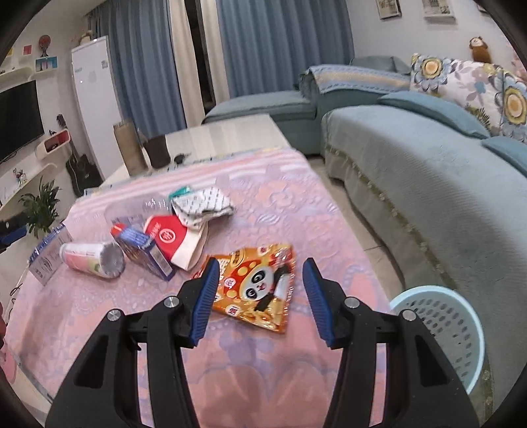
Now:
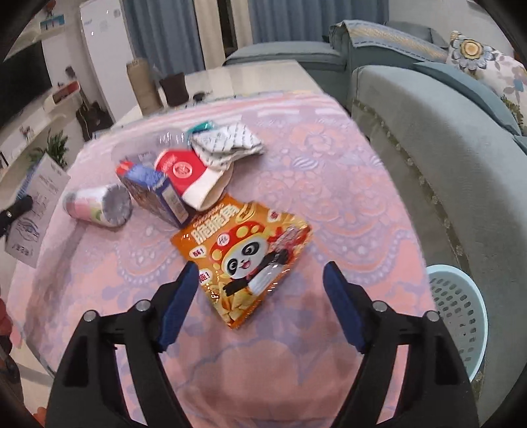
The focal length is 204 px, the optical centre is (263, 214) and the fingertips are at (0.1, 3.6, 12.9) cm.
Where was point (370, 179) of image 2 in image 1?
[325, 226]
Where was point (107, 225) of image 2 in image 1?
[104, 276]
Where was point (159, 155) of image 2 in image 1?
[147, 221]
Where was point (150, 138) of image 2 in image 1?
[137, 202]
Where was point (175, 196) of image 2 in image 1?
[160, 253]
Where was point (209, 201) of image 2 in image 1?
[191, 260]
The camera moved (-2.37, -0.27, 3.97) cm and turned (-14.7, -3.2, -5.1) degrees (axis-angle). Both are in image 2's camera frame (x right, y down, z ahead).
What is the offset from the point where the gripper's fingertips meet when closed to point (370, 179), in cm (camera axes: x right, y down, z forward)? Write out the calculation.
Same point in image 1: (325, 226)
Lens distortion: too large to triangulate
Depth by eye ≈ 19.6 cm
Right of the camera ≈ 11.6 cm
Down from the camera ≈ -3.8 cm
From the fingertips = (right, down, depth) − fingertips = (11.6, -3.8, 19.6) − (0.1, 3.6, 12.9) = (11.5, -7.4, 6.7) cm
Would closing now pinch that exact spot? no
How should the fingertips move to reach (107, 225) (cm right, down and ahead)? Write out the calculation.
Same point in image 1: (104, 276)
Lens distortion: too large to triangulate
Depth by eye ≈ 18.2 cm
Right of the camera ≈ -17.7 cm
Down from the camera ≈ 1.2 cm
From the fingertips = (right, down, depth) − fingertips = (-17.7, 1.2, 18.2) − (0.1, 3.6, 12.9) = (-17.8, -2.4, 5.3) cm
Would closing now pinch that exact spot? no
